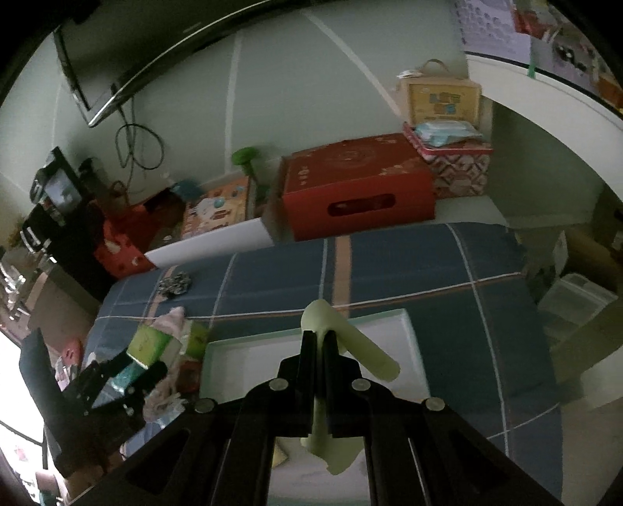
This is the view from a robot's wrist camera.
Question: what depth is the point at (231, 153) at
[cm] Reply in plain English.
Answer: That's 66.1 cm.

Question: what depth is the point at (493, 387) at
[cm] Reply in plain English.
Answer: That's 20.8 cm.

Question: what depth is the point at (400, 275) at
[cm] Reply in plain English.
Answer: That's 35.2 cm.

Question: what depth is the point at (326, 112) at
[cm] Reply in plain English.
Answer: That's 56.1 cm.

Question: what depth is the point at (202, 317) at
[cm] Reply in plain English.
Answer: That's 41.3 cm.

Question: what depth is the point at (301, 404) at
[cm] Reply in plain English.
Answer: That's 6.9 cm.

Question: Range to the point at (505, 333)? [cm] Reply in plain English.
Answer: Depth: 24.1 cm.

